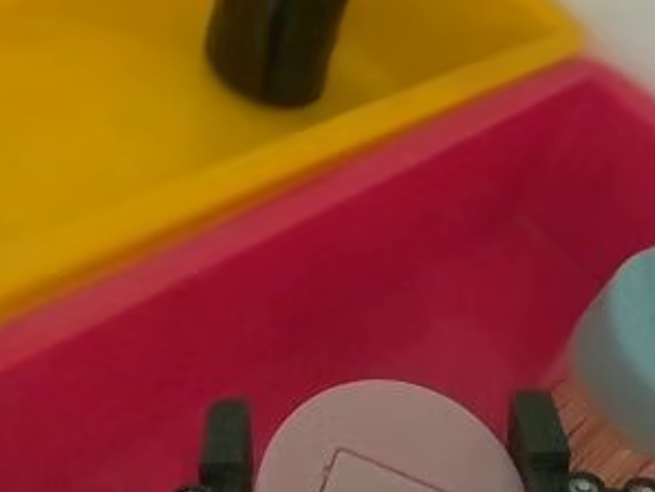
How far is pixel (523, 358) from me, looking through this camera (metres)?
Answer: Roughly 0.265 meters
Where along the depth axis is pixel (503, 464), counting from the camera (metres)?
Answer: Roughly 0.157 meters
camera to pixel (605, 113) distance pls
Give it in metres.
Answer: Roughly 0.263 meters
ok so pixel (477, 16) and pixel (234, 212), which one is further away from the camera in this shot
Answer: Pixel (477, 16)
How far away from the viewer does pixel (426, 115) sit (metres)?
Answer: Roughly 0.235 meters
